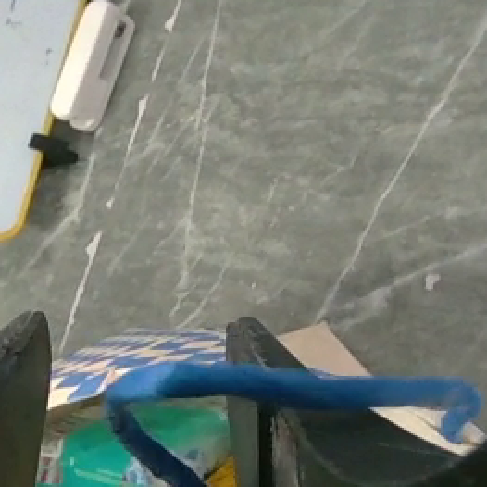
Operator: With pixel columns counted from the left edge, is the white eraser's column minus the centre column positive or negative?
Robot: Negative.
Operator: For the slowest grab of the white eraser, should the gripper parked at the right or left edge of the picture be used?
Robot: Right.
